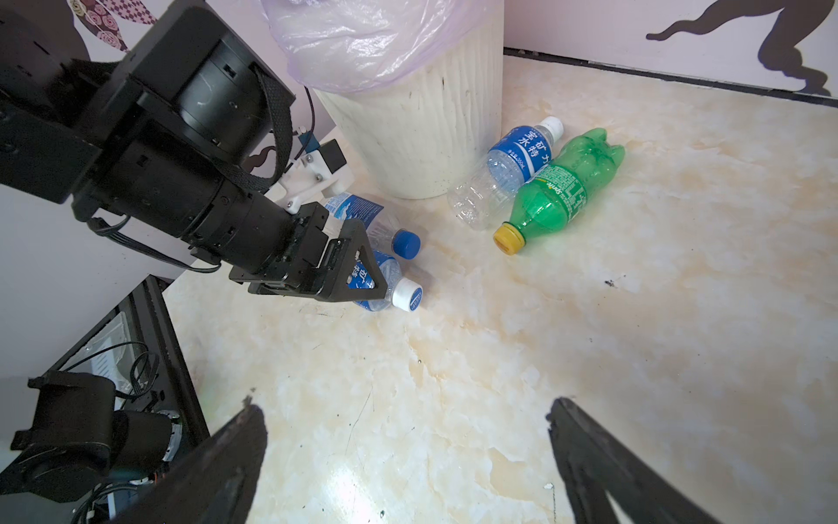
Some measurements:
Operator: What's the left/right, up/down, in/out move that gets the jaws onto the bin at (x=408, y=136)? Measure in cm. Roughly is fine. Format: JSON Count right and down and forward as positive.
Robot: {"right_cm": 1, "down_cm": -4, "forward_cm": 29}
